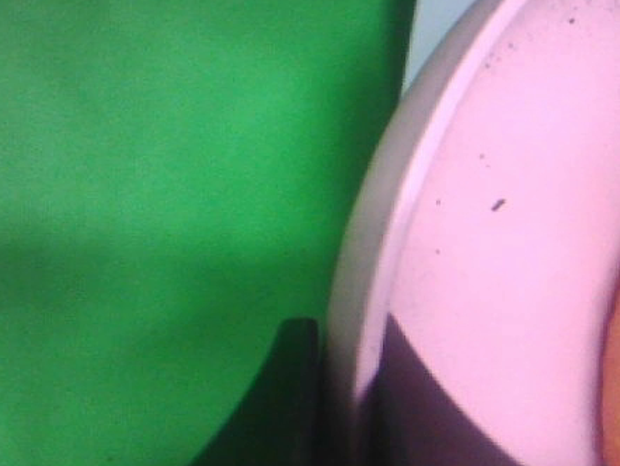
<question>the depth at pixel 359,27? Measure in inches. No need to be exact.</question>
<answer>8 in</answer>
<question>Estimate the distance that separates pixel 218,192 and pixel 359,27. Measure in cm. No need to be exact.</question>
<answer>6 cm</answer>
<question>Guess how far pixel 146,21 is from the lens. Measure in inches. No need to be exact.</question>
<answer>6 in</answer>
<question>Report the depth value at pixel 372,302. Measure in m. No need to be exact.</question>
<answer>0.09 m</answer>
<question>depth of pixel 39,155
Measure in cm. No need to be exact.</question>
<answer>15 cm</answer>
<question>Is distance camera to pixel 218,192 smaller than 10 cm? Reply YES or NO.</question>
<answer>NO</answer>
